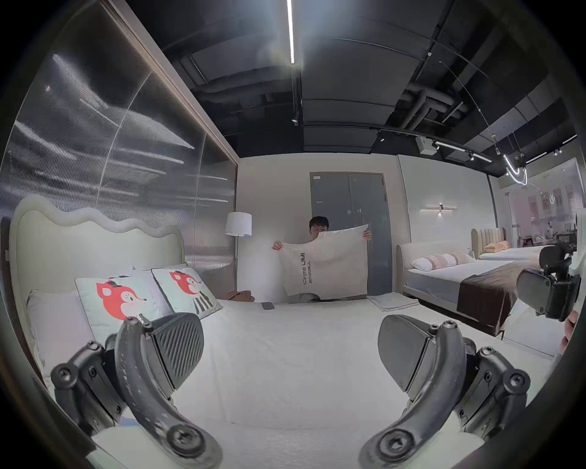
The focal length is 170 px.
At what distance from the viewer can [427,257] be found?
235.1 cm

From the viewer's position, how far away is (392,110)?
70.29 inches

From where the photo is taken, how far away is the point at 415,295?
216.3 centimetres

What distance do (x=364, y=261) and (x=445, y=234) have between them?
9.947 feet

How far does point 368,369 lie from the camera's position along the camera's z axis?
0.44 meters

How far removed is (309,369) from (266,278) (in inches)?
98.17

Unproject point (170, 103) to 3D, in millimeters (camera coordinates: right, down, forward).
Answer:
(-1266, -1339, 1140)

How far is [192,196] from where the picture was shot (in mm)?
1755

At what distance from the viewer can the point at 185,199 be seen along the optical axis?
5.298 feet

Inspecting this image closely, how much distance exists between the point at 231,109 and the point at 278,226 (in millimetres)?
2616

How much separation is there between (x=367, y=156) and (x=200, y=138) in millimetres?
2939

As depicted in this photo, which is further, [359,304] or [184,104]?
[184,104]

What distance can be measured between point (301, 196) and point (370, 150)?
166.5cm

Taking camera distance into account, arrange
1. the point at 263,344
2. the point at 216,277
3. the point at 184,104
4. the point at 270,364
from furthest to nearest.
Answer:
the point at 216,277 → the point at 184,104 → the point at 263,344 → the point at 270,364

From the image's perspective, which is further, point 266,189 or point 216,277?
point 266,189

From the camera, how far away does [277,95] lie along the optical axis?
2558mm

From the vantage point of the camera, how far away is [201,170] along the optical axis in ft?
6.37

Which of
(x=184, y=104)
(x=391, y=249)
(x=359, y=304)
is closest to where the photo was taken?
(x=359, y=304)

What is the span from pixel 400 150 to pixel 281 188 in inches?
106.90

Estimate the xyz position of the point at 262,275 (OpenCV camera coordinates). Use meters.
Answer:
(-0.542, 0.719, 2.915)

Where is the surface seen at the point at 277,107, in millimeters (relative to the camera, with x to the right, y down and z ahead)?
(-315, -2537, 2856)

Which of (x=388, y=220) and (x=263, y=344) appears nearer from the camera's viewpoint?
(x=263, y=344)

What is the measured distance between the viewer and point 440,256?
2311mm
